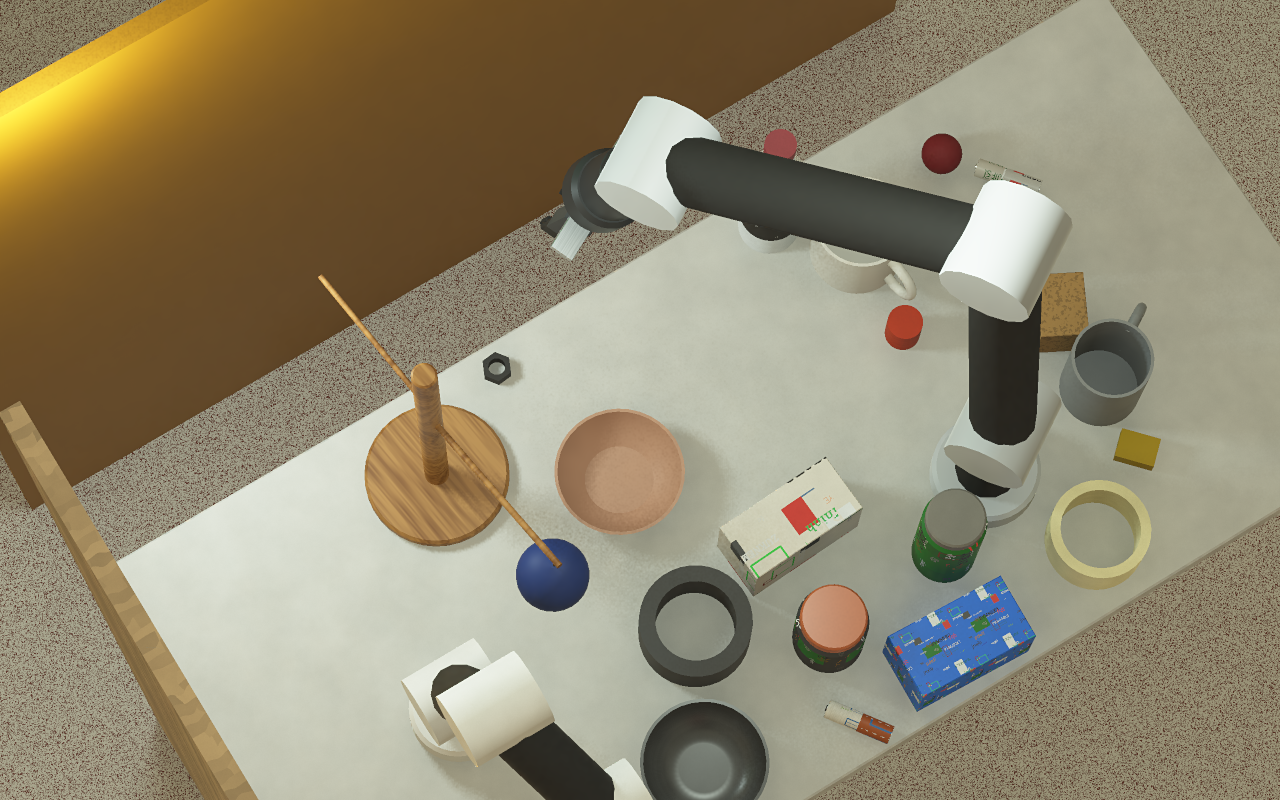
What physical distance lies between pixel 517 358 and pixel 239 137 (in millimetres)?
344

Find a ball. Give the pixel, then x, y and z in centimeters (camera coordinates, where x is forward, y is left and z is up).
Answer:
[941,153], at (380.9, -29.2, 23.9)

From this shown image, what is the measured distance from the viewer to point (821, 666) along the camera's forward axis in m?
3.675

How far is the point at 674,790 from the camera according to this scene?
3.666 metres

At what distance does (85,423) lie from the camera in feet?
14.108

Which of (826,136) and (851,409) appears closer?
(851,409)

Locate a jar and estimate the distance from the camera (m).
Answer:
[830, 628], 3.619 m

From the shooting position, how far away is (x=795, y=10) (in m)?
4.434

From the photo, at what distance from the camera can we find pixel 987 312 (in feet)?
10.448

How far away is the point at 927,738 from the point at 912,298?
80.8 cm

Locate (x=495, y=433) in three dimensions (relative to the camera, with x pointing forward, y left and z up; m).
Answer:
(3.752, 0.138, -0.032)

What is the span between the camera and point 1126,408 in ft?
12.248

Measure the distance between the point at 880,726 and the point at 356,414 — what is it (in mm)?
1037

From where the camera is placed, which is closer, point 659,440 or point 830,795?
point 659,440

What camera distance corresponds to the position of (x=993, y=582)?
3660mm

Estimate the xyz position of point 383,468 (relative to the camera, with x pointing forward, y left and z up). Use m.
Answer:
(3.738, 0.244, -0.065)

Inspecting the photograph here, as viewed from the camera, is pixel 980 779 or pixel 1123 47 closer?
pixel 1123 47

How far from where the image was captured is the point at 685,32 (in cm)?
428.3

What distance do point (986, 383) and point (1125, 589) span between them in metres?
0.420
